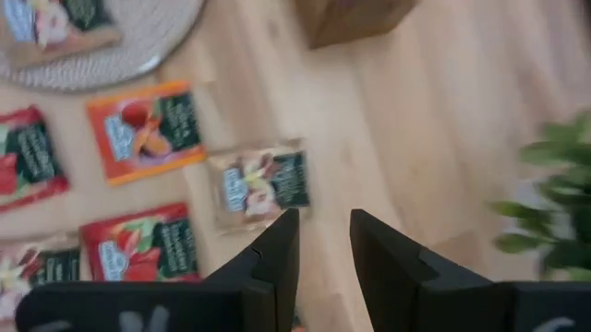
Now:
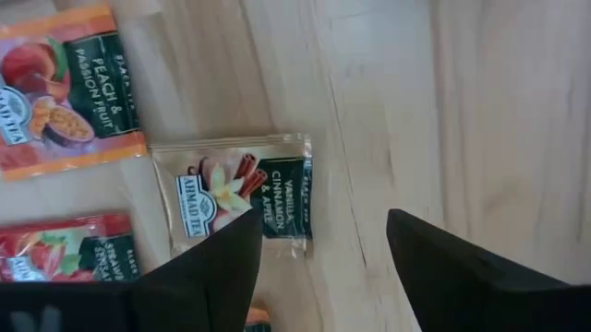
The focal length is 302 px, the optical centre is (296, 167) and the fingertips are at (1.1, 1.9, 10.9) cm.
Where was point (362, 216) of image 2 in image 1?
[338, 189]
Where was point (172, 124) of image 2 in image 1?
[218, 138]
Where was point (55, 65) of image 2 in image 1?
[153, 111]
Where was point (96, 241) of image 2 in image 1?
[164, 224]
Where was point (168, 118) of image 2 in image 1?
[217, 135]
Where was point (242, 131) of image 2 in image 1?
[261, 139]
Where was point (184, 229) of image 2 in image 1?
[226, 207]
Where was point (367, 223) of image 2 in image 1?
[343, 193]
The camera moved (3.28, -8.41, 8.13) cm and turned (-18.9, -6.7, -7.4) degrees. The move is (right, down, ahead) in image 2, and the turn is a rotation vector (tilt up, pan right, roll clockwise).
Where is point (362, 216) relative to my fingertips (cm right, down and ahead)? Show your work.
Same point in image 1: (338, 189)
Lens distortion: small
Without the rotation = (338, 189) rotated by (18.9, 6.7, 7.4) degrees = (380, 95)
Parallax in y = 95 - 216 = -121 px
Pixels from centre = 95 - 167 = -72 px
Depth = (focal length * move down - pixels from centre * move ahead) / parallax = (302 * (-8.41) - (-72) * 8.13) / (-121) = (-2539.82 - (-585.36)) / (-121) = -1954.46 / (-121) = 16.2 cm
Right of the camera = (x - centre x) * depth / focal length = (362 - 296) * 16.2 / 302 = 3.5 cm
Down from the camera = (y - centre y) * depth / focal length = (216 - 167) * 16.2 / 302 = 2.6 cm
Offset = (right, down, depth) - fingertips = (3.5, 2.6, 16.2) - (1.1, 1.9, 10.9) = (2.4, 0.7, 5.3) cm
Between the fingers? no
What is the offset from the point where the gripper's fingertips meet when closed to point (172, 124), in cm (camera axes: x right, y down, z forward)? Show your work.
Same point in image 1: (218, 138)
Lens distortion: small
Without the rotation = (218, 138) rotated by (18.9, 6.7, 7.4) degrees = (261, 24)
Parallax in y = 24 - 124 = -100 px
Pixels from centre = 24 - 167 = -143 px
Depth = (focal length * move down - pixels from centre * move ahead) / parallax = (302 * (-8.41) - (-143) * 8.13) / (-100) = (-2539.82 - (-1162.59)) / (-100) = -1377.23 / (-100) = 13.8 cm
Right of the camera = (x - centre x) * depth / focal length = (172 - 296) * 13.8 / 302 = -5.7 cm
Down from the camera = (y - centre y) * depth / focal length = (124 - 167) * 13.8 / 302 = -2.0 cm
Offset = (right, down, depth) - fingertips = (-5.7, -2.0, 13.8) - (1.1, 1.9, 10.9) = (-6.8, -3.9, 2.9) cm
Between the fingers? no
